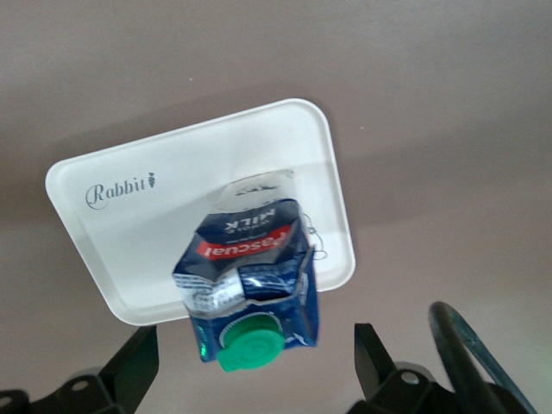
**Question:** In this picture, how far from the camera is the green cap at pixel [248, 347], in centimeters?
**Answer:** 16.3 centimeters.

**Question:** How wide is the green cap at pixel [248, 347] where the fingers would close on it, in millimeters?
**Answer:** 35 millimeters.

